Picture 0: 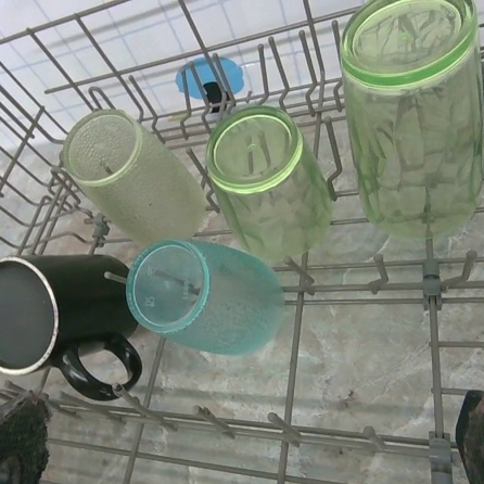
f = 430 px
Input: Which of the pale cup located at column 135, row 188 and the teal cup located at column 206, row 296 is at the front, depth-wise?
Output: the teal cup
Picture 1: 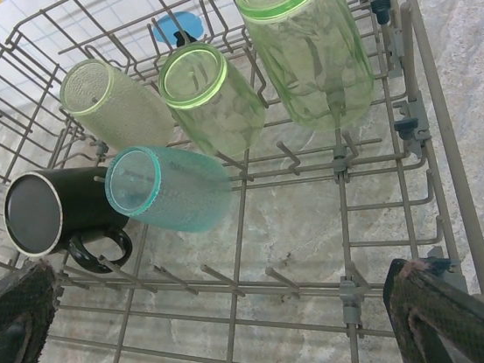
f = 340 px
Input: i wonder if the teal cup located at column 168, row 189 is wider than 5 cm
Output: yep
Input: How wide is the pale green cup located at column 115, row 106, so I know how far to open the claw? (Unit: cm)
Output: approximately 7.0 cm
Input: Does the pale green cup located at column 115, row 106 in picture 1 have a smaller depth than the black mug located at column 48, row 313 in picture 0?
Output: nope
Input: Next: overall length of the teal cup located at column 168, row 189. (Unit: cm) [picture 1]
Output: approximately 11.3 cm
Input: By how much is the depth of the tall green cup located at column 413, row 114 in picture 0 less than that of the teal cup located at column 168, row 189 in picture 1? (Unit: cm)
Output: 5.8 cm
